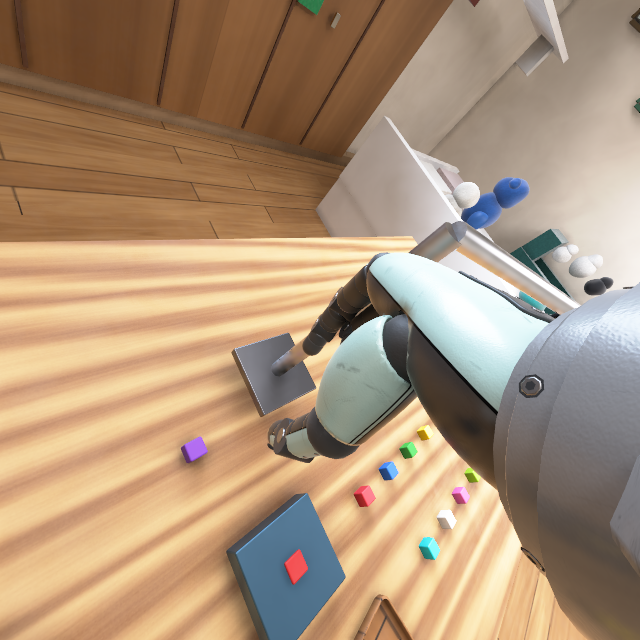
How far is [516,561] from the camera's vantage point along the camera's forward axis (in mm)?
549

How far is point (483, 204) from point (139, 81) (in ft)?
6.93

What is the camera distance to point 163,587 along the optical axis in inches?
10.81

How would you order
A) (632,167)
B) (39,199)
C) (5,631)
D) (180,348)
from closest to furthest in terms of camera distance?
(5,631), (180,348), (39,199), (632,167)

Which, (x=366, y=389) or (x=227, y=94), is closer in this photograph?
(x=366, y=389)

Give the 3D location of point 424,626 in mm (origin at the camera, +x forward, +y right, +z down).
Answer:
(395, 140, 410)

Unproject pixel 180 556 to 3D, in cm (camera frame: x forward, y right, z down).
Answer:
(29.1, -13.8, 23.3)

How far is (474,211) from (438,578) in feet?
7.16

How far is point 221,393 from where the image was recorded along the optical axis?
1.278 feet

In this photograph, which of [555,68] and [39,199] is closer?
[39,199]

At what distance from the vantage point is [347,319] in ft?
0.60

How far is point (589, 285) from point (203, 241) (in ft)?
10.49

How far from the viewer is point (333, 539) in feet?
1.25

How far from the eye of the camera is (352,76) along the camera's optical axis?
1.94 metres

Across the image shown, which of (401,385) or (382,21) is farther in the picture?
(382,21)

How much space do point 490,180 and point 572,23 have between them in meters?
1.23

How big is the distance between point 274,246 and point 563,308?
46.3 centimetres

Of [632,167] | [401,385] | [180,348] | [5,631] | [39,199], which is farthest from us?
[632,167]

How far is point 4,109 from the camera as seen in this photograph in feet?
3.89

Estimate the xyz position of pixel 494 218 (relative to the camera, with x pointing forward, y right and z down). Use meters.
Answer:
(2.067, 1.222, -0.711)

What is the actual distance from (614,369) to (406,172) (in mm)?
1826

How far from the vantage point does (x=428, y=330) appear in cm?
7.6

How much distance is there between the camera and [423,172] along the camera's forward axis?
155.1 centimetres
